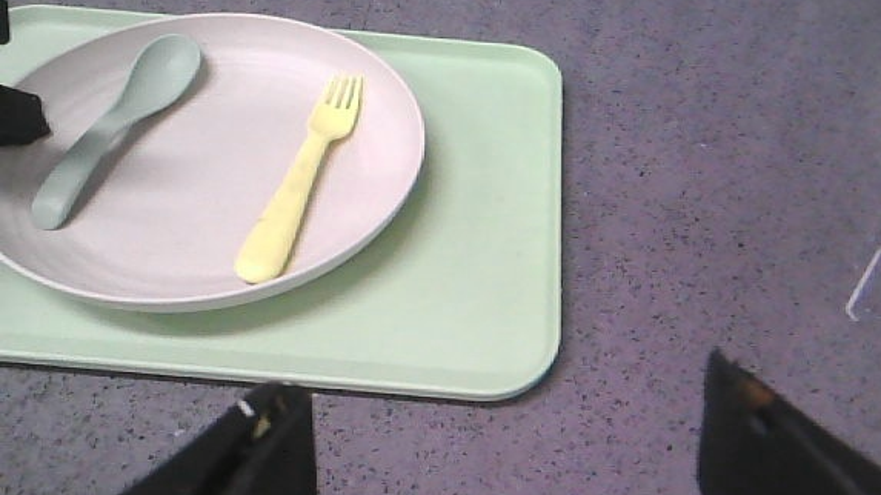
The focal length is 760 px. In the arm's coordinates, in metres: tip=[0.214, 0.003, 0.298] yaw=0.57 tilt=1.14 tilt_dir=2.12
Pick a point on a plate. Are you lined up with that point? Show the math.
Plate: pixel (185, 228)
Spot straight below the gripper: below the image
Gap right in the image ≈ -0.156 m
Gap up in the image ≈ 0.215 m
Image right, in the arm's axes = (cos(yaw), sin(yaw)) = (cos(0.57), sin(0.57)) = (0.842, 0.540)
Image up, in the arm's axes = (-sin(yaw), cos(yaw)) = (-0.540, 0.842)
Move = gap right × image right + gap up × image up = -0.156 × (0.842, 0.540) + 0.215 × (-0.540, 0.842) = (-0.247, 0.097) m
Target = tip + move = (0.214, 0.003) + (-0.247, 0.097) = (-0.033, 0.100) m
Length of the move = √((-0.247)² + 0.097²) = 0.265 m
Lined up (within 0.02 m)? 0.265 ≥ 0.02, so no
